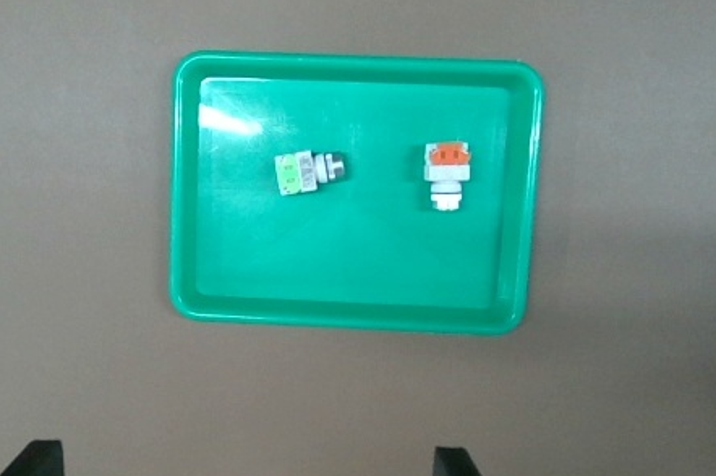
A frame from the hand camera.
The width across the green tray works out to 0.33 meters.
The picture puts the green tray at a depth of 0.61 meters.
